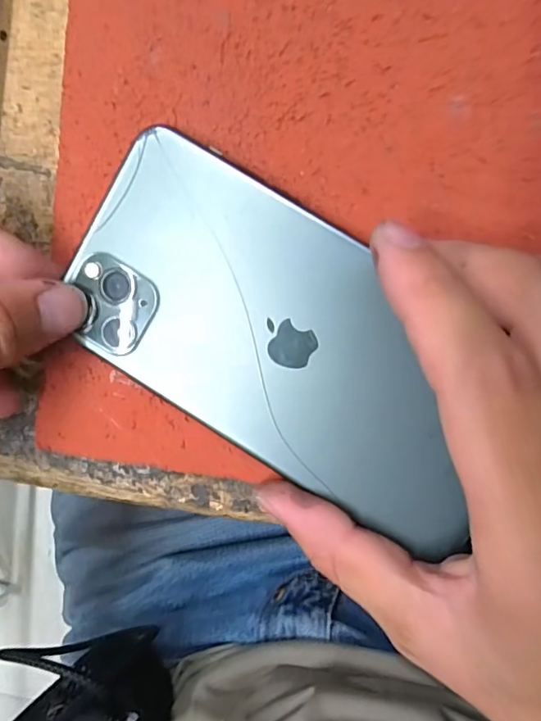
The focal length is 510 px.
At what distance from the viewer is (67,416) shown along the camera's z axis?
18.1 centimetres

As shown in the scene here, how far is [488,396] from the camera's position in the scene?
10.5cm

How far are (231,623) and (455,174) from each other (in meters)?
0.291

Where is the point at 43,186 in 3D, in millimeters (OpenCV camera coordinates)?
(-80, -61, 179)

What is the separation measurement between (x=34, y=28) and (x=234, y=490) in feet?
0.567

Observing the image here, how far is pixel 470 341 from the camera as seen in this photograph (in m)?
0.107

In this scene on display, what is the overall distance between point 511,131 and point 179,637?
331 millimetres

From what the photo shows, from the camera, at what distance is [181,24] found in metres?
0.163

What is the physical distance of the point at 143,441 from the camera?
178 millimetres

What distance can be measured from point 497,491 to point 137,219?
127 millimetres

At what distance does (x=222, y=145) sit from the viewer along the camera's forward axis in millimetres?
165

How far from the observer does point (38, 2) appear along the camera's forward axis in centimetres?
17.1

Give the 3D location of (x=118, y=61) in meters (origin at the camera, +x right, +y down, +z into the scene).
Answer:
(-0.049, -0.097, 0.165)

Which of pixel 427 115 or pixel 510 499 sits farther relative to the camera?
pixel 427 115

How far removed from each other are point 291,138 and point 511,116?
0.217 ft

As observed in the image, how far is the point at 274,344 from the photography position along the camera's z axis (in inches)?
6.31

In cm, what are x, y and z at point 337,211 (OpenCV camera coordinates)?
(2.1, -4.8, 16.3)

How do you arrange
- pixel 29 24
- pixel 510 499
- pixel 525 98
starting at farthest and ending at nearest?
pixel 29 24, pixel 525 98, pixel 510 499

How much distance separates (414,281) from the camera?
116 millimetres

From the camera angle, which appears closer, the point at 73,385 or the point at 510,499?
the point at 510,499

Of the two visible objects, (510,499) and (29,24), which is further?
(29,24)

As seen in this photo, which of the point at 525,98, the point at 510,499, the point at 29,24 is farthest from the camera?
the point at 29,24
